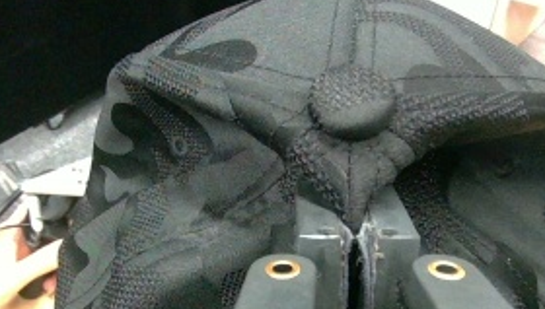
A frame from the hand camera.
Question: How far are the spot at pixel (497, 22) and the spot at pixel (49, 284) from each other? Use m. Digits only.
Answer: 1.444

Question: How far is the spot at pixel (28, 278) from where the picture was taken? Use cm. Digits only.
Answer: 41.4

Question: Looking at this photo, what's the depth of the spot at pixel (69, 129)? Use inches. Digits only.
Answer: 63.7

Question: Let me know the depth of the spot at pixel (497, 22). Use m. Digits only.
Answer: 1.357

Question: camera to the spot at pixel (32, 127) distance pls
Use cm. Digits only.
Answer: 157.0

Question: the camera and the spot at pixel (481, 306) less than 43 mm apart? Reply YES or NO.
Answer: NO

